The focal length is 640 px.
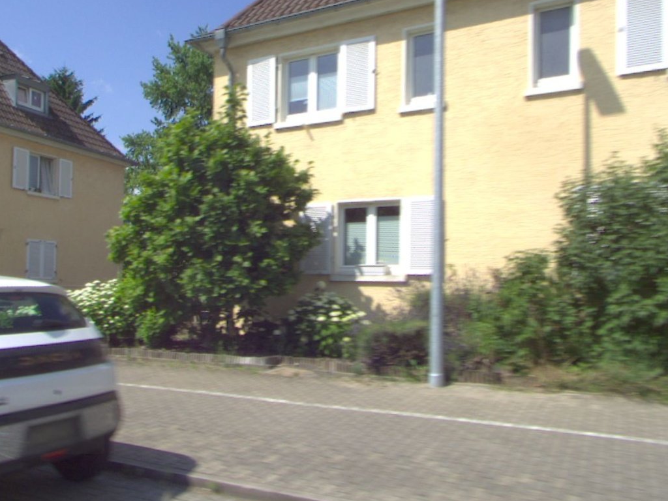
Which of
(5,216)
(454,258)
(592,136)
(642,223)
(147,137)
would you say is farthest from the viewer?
(147,137)

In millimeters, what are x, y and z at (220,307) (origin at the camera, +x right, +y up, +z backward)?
(-1988, -954, -10973)

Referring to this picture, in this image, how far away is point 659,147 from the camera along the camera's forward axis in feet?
28.7

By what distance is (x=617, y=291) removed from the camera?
8.48 meters

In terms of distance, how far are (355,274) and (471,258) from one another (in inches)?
86.2

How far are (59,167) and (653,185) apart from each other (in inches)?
775

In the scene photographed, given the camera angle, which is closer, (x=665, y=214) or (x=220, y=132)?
(x=665, y=214)

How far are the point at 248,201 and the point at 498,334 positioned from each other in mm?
4268

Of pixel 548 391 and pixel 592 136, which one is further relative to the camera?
pixel 592 136

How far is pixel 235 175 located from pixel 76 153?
1500 cm

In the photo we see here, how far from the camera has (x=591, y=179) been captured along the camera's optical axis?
8.61 metres

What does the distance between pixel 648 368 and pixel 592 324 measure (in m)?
1.12

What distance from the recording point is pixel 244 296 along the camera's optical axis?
10.2m

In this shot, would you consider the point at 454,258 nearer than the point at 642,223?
No

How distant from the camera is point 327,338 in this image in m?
10.8

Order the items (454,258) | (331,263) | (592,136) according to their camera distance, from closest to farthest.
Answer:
(592,136) → (454,258) → (331,263)

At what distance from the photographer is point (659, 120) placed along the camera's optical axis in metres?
10.1

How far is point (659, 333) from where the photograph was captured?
323 inches

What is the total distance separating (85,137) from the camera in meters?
23.9

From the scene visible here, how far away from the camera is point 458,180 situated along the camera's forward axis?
11.3 metres

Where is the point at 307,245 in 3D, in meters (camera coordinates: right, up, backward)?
(-0.48, 0.08, -11.08)

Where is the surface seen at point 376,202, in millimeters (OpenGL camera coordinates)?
(736, 843, -12028)

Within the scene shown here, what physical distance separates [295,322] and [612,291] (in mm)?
4974
